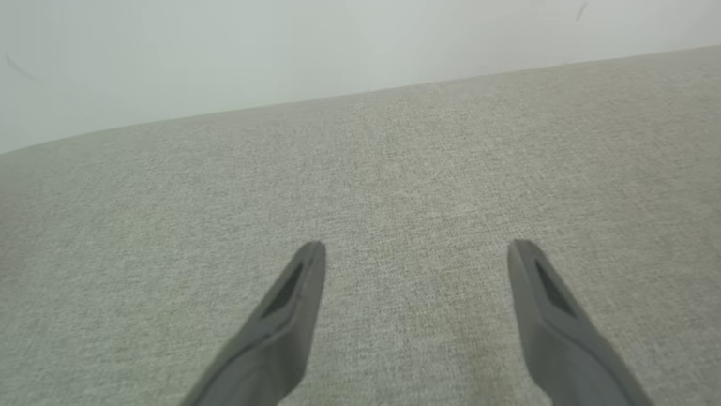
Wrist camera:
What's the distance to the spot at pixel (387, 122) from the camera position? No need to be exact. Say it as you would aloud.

Twenty-nine centimetres.

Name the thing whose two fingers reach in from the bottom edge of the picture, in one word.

Gripper

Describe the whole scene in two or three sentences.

A plain greyish surface with a fine, fabric-like texture fills most of the view, and nothing is resting on the part that can be seen clearly. Beyond its slanted far edge is a pale, whitish area with a couple of faint marks. Two blurry dark grey fingers point inward from the bottom of the frame.

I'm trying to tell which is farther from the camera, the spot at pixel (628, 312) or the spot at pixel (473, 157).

The spot at pixel (473, 157).

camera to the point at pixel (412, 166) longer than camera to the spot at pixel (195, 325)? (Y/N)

Y.

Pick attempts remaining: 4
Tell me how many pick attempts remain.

There are 4 pick attempts remaining.

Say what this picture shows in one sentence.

Two dark gripper fingers reach over an empty, grey, finely textured surface with a pale area behind it.

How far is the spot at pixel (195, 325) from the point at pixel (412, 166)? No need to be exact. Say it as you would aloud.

Thirteen centimetres.

